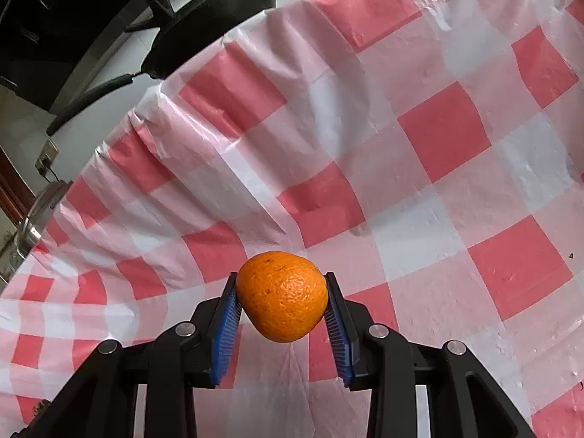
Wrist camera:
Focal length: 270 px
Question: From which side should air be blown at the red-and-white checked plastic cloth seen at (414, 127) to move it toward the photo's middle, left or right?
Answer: Right

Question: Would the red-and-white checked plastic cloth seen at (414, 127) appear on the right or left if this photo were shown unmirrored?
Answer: Right

